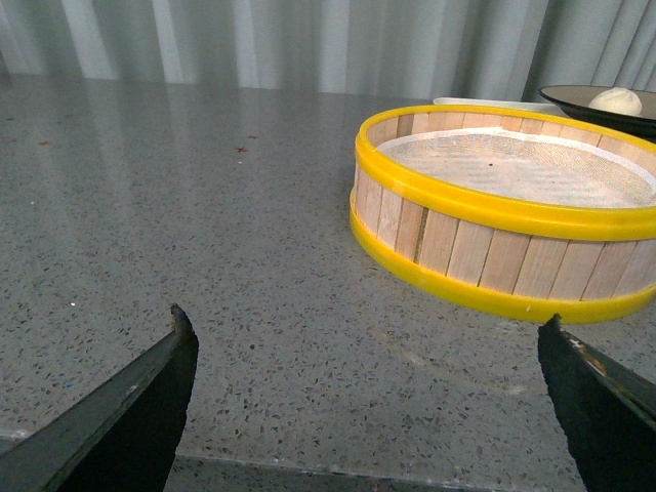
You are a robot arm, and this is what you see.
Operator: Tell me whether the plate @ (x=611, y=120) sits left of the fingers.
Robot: No
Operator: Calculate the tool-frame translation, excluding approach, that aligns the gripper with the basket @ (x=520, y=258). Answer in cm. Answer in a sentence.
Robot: In the gripper frame, pointing the fingers straight at the basket @ (x=520, y=258) calls for a shift of 8.9 centimeters right and 3.7 centimeters down.
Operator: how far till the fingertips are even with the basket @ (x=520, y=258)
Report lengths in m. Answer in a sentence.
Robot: To be level with the basket @ (x=520, y=258), the gripper must still advance 0.100 meters.
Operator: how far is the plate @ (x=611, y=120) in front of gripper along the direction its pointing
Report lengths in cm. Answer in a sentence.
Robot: To be level with the plate @ (x=611, y=120), the gripper must still advance 29.1 centimeters.
